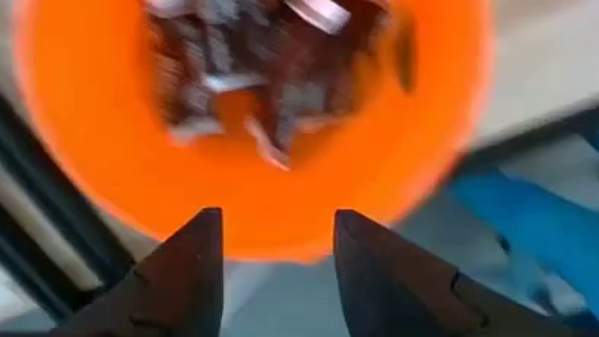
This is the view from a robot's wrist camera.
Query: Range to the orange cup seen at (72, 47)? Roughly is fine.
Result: 16cm
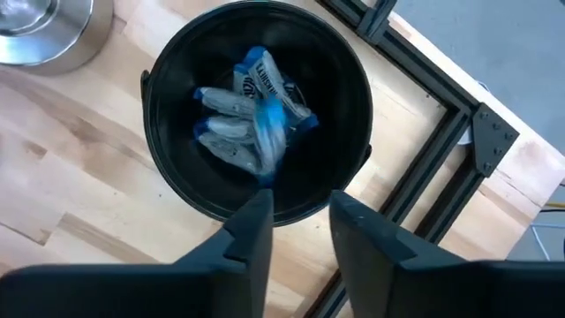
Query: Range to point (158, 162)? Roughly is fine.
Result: 18cm
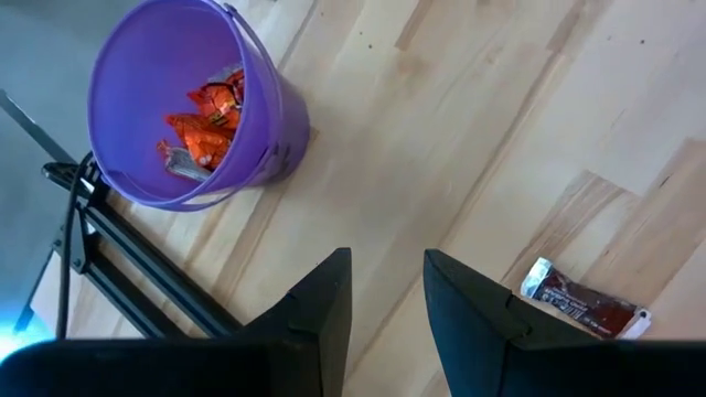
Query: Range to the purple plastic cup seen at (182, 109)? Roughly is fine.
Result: 32cm
